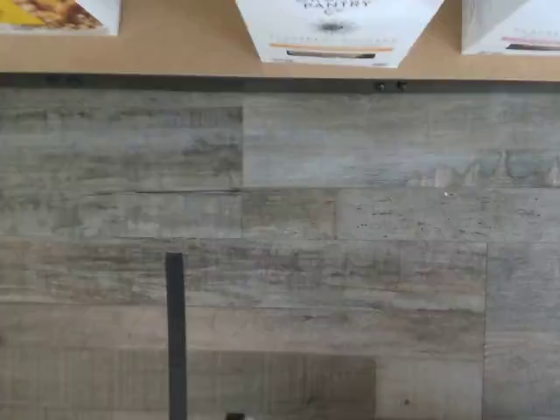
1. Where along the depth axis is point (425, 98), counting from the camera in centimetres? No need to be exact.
Its depth is about 53 cm.
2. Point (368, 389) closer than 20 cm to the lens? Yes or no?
No
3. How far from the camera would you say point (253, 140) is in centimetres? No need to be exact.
The depth is 54 cm.
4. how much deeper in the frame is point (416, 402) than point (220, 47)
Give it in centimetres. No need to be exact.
8 cm.
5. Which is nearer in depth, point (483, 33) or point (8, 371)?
Pretty sure it's point (483, 33).
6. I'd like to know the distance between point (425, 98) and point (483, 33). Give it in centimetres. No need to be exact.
Just about 14 cm.
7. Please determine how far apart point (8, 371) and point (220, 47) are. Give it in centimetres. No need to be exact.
41 cm
